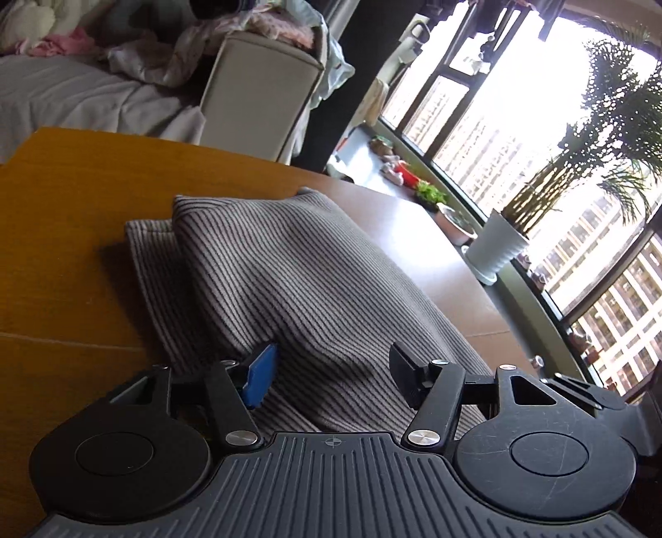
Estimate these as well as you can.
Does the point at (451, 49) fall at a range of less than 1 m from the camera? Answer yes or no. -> No.
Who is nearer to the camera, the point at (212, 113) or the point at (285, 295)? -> The point at (285, 295).
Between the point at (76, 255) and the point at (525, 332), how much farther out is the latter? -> 1.48 m.
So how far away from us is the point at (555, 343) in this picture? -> 1.49 m.
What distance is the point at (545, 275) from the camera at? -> 1.71 m.
